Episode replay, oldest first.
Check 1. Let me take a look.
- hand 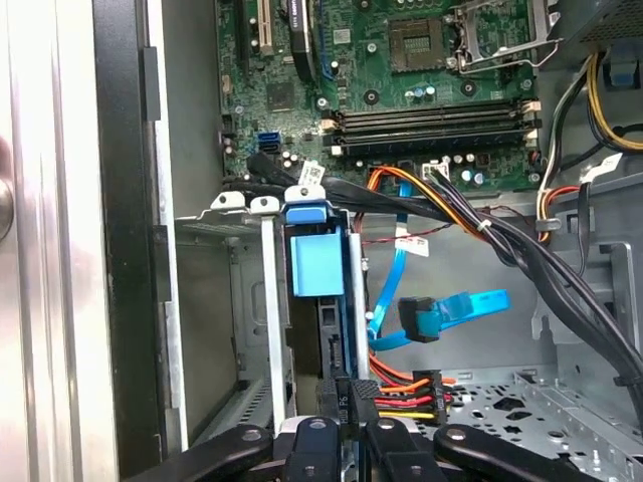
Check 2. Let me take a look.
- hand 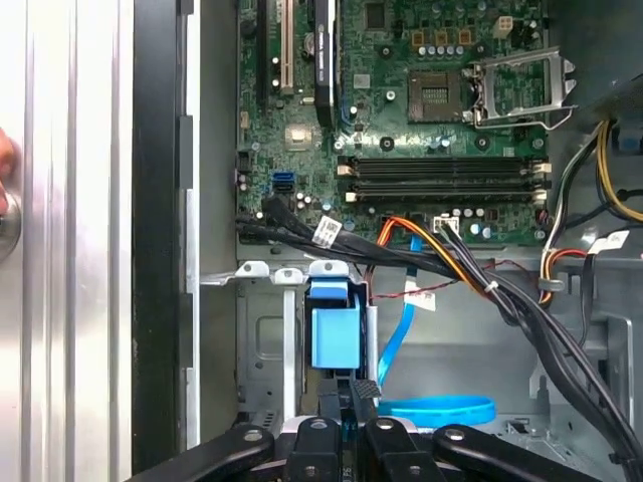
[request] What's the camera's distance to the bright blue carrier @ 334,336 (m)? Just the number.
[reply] 0.176
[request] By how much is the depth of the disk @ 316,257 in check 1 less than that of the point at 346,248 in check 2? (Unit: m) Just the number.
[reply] 0.081
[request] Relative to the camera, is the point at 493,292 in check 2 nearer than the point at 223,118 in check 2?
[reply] yes
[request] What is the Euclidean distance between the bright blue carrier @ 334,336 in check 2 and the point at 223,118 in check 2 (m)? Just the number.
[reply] 0.193
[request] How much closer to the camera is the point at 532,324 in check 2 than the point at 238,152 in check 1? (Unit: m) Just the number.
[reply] 0.079
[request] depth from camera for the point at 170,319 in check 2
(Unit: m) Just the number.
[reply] 0.164
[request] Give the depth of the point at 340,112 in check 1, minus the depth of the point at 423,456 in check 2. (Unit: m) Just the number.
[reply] 0.209
